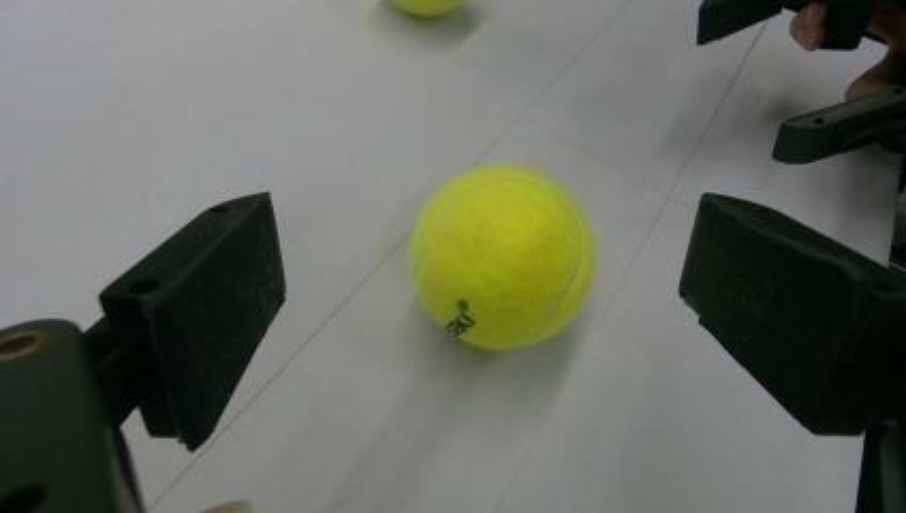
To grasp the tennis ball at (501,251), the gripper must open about 6.1 cm.
